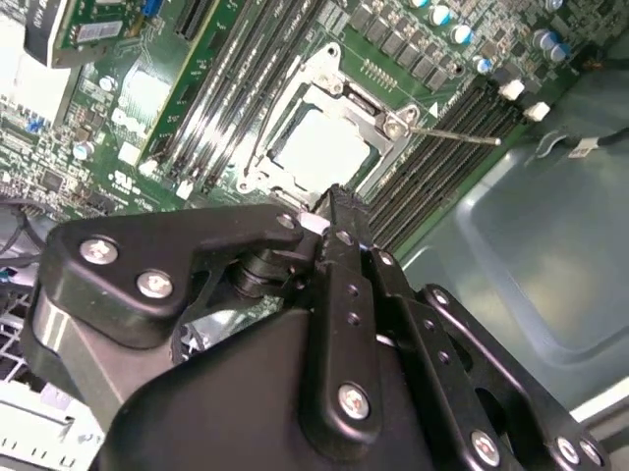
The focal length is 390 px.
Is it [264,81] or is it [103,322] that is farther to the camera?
[264,81]

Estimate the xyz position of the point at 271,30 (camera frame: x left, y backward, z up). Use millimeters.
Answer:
(21, -198, 104)

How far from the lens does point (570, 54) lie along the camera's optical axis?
0.672 ft

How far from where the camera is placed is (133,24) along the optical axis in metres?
0.184

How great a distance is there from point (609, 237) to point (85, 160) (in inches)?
10.86

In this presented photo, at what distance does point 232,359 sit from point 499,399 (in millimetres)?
68

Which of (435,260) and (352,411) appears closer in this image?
(352,411)

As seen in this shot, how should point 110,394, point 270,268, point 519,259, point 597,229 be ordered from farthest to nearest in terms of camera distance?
point 519,259 → point 597,229 → point 270,268 → point 110,394

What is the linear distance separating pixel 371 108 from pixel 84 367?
0.190m

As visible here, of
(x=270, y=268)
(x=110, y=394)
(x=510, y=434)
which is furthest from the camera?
(x=270, y=268)

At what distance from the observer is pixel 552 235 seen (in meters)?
0.181

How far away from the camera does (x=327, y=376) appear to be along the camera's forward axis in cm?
6.5

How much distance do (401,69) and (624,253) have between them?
134mm

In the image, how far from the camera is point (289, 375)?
70 mm

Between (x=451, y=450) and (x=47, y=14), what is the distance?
0.177 m

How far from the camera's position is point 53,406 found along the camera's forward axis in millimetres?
237

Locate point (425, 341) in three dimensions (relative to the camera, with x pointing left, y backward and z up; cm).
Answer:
(-2.5, -8.6, -2.4)

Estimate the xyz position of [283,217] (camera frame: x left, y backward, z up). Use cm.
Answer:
(0.9, -11.8, 0.5)

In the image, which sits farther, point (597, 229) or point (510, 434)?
point (597, 229)

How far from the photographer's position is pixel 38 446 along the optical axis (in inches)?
9.95

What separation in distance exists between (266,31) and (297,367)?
180 mm

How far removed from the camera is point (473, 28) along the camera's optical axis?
198mm

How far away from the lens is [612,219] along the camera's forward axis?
0.525 feet
